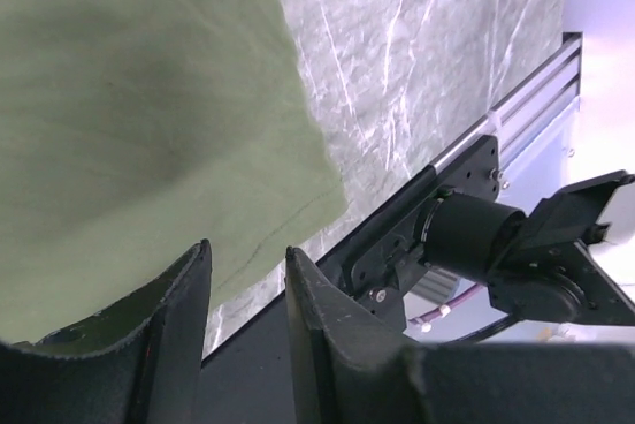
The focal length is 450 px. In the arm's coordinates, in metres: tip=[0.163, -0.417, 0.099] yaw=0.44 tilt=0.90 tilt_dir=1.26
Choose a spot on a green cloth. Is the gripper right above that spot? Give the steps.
Green cloth: at (104, 114)
Spot straight below the gripper: (136, 200)
Offset right in the picture: about -0.012 m
Offset up in the picture: about 0.041 m
Picture right, in the arm's axes = (cos(yaw), sin(yaw)) = (cos(0.44), sin(0.44)) = (0.905, 0.426)
Picture up, in the arm's axes = (-sin(yaw), cos(yaw)) = (-0.426, 0.905)
Move = offset right * picture right + offset up * picture up = -0.012 * (0.905, 0.426) + 0.041 * (-0.426, 0.905) = (-0.028, 0.032) m
New position = tip + move = (0.163, -0.417) + (-0.028, 0.032) = (0.135, -0.385) m
Distance to move = sqrt((-0.028)^2 + 0.032^2) = 0.043 m
Lined up (within 0.02 m)? 0.043 >= 0.02, so no
